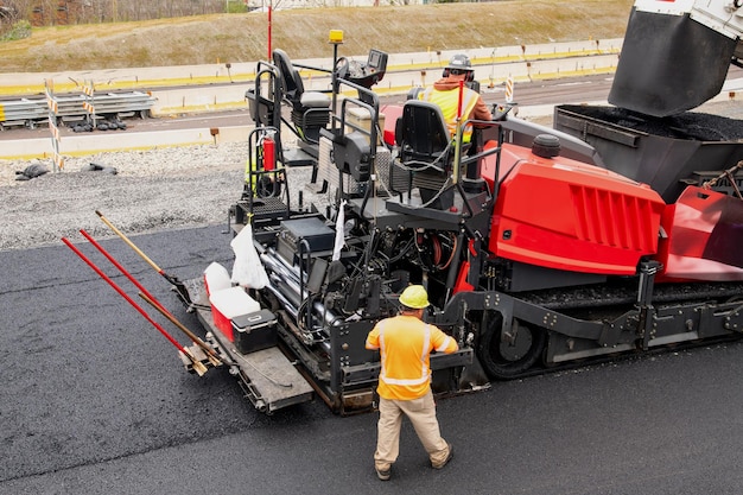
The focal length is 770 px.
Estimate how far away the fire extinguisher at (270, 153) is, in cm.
728.1
